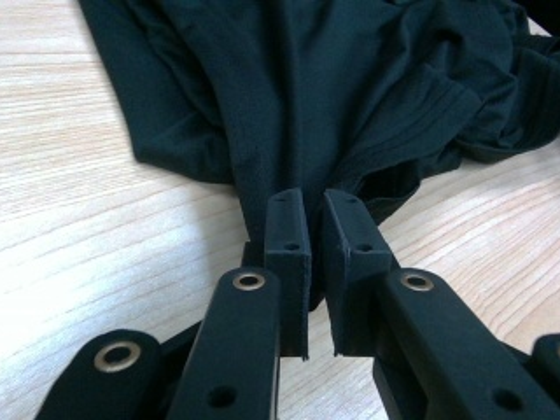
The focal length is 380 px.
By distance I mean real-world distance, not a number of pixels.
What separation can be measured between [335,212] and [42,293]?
3.67 inches

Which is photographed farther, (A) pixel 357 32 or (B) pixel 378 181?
(A) pixel 357 32

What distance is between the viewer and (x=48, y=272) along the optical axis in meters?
0.120

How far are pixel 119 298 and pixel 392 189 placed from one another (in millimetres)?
129

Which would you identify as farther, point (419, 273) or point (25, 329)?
point (25, 329)

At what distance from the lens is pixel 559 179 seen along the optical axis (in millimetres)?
243

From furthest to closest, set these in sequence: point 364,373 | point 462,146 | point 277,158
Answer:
point 462,146
point 277,158
point 364,373

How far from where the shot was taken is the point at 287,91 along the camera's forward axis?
18.5cm

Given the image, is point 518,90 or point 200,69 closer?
point 200,69

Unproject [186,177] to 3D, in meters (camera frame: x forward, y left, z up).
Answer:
(0.157, 0.039, 0.013)

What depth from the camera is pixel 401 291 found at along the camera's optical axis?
0.230ft

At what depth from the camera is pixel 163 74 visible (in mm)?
180

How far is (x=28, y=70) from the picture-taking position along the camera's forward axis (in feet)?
0.535

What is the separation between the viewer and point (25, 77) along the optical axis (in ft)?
0.527

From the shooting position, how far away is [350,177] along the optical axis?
17.5cm

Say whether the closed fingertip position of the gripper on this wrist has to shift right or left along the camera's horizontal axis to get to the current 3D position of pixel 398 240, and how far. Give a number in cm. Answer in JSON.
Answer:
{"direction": "right", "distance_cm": 4.5}

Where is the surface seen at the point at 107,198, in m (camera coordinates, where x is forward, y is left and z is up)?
(0.141, 0.064, 0.004)

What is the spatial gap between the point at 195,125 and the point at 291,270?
0.111m

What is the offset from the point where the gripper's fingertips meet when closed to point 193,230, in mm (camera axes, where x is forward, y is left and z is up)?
(33, 42, -6)

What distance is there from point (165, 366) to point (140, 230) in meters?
0.085

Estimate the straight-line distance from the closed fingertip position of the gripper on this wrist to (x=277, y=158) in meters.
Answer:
0.062

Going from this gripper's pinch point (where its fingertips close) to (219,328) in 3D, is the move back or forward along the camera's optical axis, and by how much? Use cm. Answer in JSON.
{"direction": "back", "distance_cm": 5.1}

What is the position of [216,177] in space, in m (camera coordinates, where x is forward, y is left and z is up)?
(0.159, 0.027, 0.013)

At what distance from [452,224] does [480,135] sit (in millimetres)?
71

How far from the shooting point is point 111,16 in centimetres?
19.3

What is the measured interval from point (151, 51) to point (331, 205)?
140mm

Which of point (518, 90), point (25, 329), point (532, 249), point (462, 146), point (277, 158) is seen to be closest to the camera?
point (25, 329)
